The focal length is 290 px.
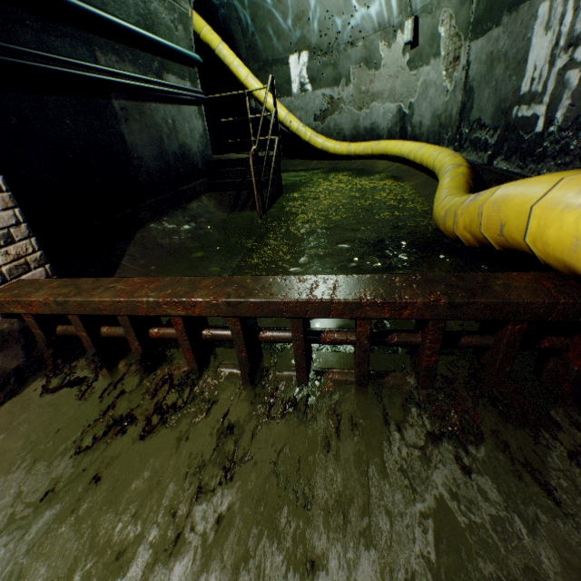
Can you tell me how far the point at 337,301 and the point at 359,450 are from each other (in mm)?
762

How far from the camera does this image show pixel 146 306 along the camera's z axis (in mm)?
1415

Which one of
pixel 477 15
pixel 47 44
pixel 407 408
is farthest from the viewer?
pixel 477 15

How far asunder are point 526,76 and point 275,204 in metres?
3.68

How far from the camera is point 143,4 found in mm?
3814

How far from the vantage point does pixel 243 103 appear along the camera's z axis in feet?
42.0

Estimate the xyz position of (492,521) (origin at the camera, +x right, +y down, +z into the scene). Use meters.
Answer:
(0.71, 0.81, 1.02)

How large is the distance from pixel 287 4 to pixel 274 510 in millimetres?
10508

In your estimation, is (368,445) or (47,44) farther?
(47,44)

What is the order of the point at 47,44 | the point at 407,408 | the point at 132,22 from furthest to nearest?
1. the point at 132,22
2. the point at 47,44
3. the point at 407,408

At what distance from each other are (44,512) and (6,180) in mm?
2476

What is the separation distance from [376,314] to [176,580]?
4.07 feet

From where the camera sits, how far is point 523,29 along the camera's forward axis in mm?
3143

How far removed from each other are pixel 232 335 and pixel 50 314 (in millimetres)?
1010

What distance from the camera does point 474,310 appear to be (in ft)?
3.78

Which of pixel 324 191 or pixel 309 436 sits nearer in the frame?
pixel 309 436

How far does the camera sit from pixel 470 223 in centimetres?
191

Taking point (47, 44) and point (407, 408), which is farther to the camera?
point (47, 44)

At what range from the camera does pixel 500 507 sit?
1.05 meters

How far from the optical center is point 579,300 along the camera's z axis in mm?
1067

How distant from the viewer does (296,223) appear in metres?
4.86

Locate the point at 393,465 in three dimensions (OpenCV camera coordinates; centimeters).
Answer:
(47, 80, 133)

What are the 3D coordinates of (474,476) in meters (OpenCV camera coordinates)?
(0.73, 0.73, 1.15)
